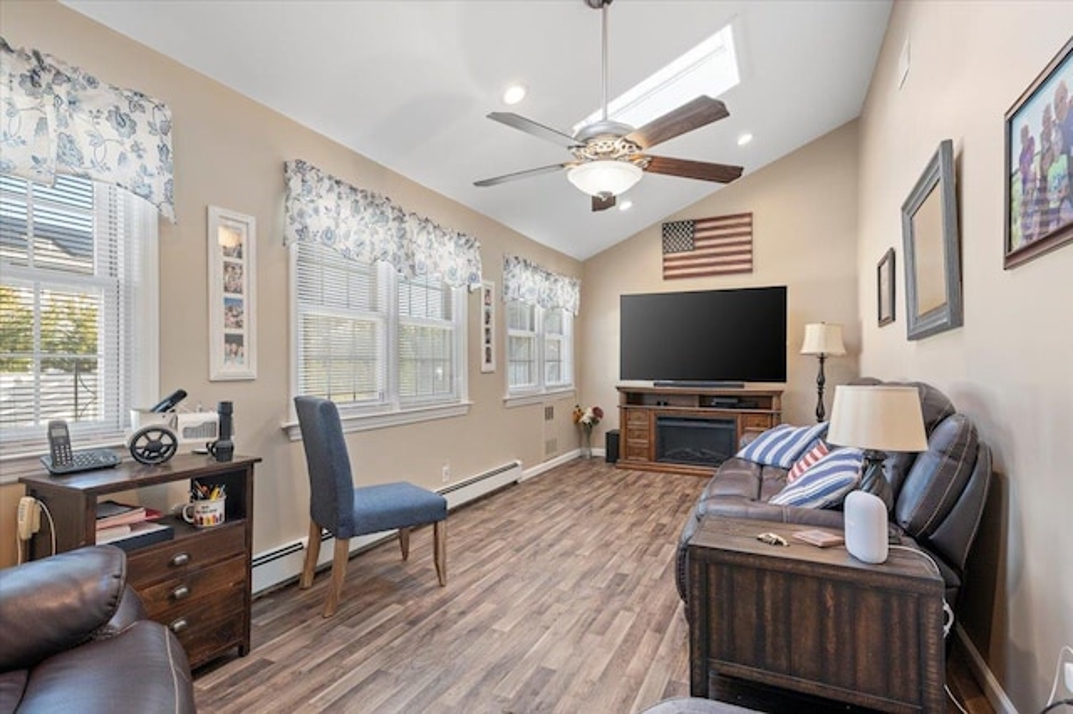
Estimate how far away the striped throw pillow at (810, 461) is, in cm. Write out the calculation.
Edges: (785, 482), (827, 444)
Actual size: about 31.5 cm
Size in pixels = sqrt((827 - 785)^2 + (482 - 444)^2) = 57 px
Focal length: about 540 px
Distance = focal length * actual size / size in pixels = 540 * 31.5 / 57 = 298.4 cm
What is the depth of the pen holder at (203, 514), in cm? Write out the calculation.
Edges: (182, 516), (225, 511)
Actual size: about 17.5 cm
Size in pixels = sqrt((225 - 182)^2 + (516 - 511)^2) = 43 px
Distance = focal length * actual size / size in pixels = 540 * 17.5 / 43 = 219.8 cm
